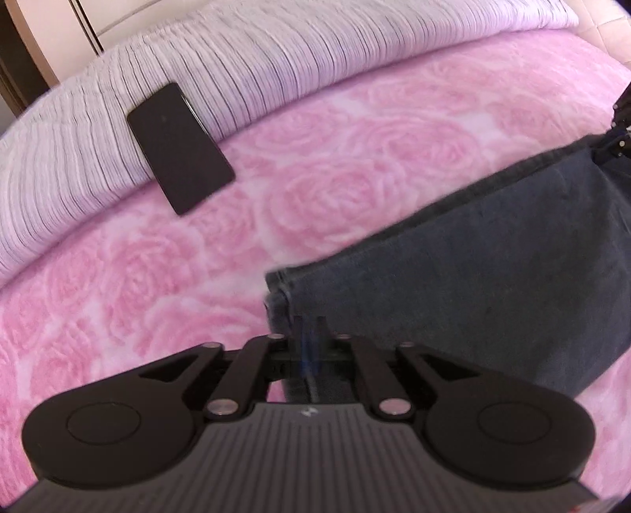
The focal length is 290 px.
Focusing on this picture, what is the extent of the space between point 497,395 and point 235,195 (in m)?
0.245

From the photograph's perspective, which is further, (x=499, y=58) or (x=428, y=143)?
(x=499, y=58)

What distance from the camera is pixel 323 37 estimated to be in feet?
0.922

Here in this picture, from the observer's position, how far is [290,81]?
291 millimetres

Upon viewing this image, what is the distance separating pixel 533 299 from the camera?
0.512 ft

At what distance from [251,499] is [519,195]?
0.862 feet

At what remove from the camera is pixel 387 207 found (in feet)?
0.703

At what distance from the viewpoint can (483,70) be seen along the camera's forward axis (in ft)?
1.070

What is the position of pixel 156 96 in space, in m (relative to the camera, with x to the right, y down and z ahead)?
(-0.161, -0.163, 0.236)

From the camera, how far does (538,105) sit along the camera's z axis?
0.869ft

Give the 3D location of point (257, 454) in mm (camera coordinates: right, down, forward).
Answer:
(-11, 38, 46)

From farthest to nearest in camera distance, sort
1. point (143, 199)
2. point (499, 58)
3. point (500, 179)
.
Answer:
point (499, 58), point (143, 199), point (500, 179)

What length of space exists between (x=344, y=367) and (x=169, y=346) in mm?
146

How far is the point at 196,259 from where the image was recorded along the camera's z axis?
0.733 ft

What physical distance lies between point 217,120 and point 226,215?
0.379 feet

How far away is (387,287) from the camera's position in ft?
0.601

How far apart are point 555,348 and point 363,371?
159mm

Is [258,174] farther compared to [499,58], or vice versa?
[499,58]

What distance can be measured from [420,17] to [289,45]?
235mm

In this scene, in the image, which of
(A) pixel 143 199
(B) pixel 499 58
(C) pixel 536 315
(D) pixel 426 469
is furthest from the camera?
(B) pixel 499 58

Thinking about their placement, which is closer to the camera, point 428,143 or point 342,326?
point 342,326

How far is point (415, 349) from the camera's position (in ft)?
0.295

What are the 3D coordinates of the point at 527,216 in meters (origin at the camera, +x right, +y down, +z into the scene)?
(0.173, -0.031, 0.187)
